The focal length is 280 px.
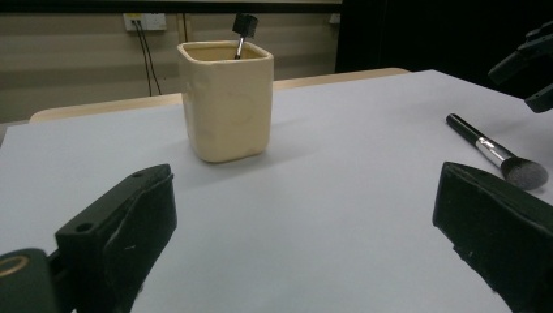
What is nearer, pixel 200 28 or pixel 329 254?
pixel 329 254

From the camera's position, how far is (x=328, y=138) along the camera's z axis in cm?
36.3

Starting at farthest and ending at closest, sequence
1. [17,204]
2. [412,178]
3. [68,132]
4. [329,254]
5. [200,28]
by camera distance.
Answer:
[200,28], [68,132], [412,178], [17,204], [329,254]

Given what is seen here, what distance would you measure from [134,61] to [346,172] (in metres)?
1.313

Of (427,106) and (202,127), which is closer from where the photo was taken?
(202,127)

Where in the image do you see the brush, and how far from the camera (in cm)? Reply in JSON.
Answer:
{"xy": [491, 153], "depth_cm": 33.8}

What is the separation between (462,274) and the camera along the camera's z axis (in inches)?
8.12

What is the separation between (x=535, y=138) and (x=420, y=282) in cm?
35.7

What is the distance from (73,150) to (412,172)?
374mm

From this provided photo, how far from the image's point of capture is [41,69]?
113.7 cm

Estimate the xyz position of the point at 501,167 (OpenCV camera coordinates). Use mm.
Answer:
(252, 12, 315)

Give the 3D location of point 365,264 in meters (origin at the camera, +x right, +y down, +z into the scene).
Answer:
(0.066, 0.079, 0.209)

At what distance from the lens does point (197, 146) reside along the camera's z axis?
0.958 feet

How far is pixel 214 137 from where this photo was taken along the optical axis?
0.913ft

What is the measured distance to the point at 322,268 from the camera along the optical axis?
0.204m

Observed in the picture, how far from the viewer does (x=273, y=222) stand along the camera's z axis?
0.238 metres

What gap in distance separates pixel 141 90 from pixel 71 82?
280mm

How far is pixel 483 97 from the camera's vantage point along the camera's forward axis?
537mm
